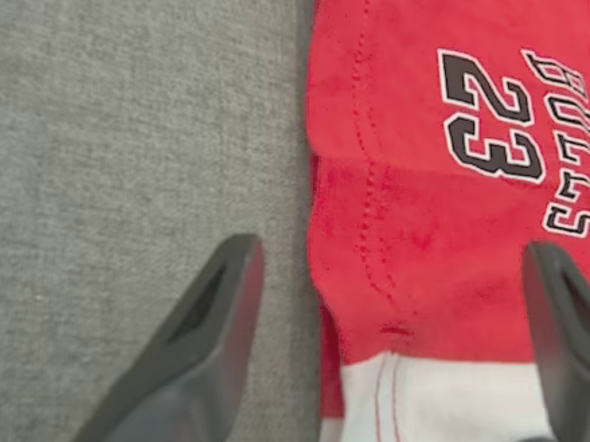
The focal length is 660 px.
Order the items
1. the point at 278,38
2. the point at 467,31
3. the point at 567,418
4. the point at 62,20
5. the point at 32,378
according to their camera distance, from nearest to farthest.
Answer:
the point at 567,418 < the point at 32,378 < the point at 62,20 < the point at 278,38 < the point at 467,31

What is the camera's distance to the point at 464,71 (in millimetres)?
167

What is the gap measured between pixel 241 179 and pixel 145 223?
0.84 inches

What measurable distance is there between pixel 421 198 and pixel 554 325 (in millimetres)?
63

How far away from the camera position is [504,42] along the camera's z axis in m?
0.181

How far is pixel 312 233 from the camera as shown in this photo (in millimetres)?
126

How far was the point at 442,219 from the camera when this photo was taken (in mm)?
145

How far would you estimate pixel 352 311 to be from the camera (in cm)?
11.6

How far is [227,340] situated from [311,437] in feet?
0.140

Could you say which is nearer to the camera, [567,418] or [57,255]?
[567,418]

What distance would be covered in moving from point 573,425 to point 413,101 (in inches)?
3.75

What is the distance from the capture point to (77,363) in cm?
10.7

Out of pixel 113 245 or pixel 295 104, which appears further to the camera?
pixel 295 104

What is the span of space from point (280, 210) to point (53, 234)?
0.042m

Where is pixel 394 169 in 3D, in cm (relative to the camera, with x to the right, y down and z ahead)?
(2.1, -1.1, 13.9)

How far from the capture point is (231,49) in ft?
0.468

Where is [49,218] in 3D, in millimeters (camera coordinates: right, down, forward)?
(-40, 0, 113)

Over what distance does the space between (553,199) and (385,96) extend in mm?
53

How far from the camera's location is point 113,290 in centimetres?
11.3

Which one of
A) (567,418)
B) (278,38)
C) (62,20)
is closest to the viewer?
(567,418)

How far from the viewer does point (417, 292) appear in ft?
0.415

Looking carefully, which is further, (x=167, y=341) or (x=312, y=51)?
(x=312, y=51)

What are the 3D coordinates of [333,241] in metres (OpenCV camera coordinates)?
(0.008, 0.004, 0.128)
